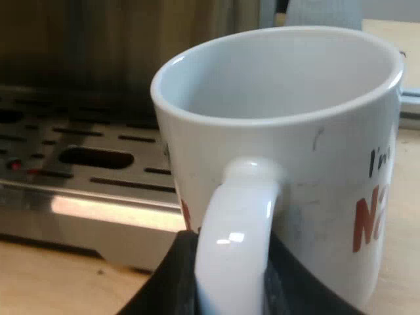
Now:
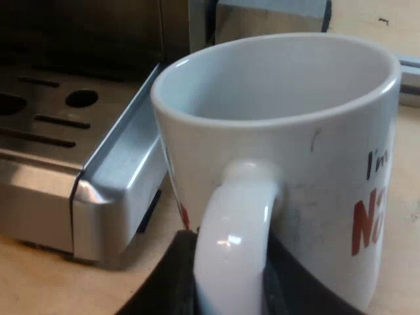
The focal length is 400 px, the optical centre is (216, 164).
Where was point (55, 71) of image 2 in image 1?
[146, 126]
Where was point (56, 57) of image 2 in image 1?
[143, 113]
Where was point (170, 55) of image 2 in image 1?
hidden
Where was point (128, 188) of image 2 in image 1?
hidden
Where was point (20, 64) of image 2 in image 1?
[115, 121]
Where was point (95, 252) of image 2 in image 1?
hidden
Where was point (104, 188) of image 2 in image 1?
hidden
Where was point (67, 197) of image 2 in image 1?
hidden
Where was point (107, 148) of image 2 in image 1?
hidden
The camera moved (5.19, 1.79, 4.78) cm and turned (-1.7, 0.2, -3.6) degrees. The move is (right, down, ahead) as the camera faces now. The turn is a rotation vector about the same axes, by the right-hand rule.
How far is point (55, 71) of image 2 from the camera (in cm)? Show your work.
Same point in image 1: (146, 126)
Lens distortion: small
With the camera's turn undone = (146, 126) rotated by (1.7, -0.2, 3.6) degrees = (147, 110)
Disparity in x = 147 - 55 = 92 px
Pixels from centre = 147 - 216 = -69 px
Depth = (focal length × move right - pixels from centre × move ahead) / disparity = (400 × 5.19 - (-69) × 4.78) / 92 = (2076 - (-329.82)) / 92 = 2405.82 / 92 = 26.2 cm
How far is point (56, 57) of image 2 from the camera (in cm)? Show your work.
Same point in image 1: (143, 113)
Lens distortion: small
With the camera's turn undone = (143, 113) rotated by (1.7, -0.2, 3.6) degrees = (145, 96)
Disparity in x = 145 - 56 = 89 px
Pixels from centre = 145 - 216 = -71 px
Depth = (focal length × move right - pixels from centre × move ahead) / disparity = (400 × 5.19 - (-71) × 4.78) / 89 = (2076 - (-339.38)) / 89 = 2415.38 / 89 = 27.1 cm
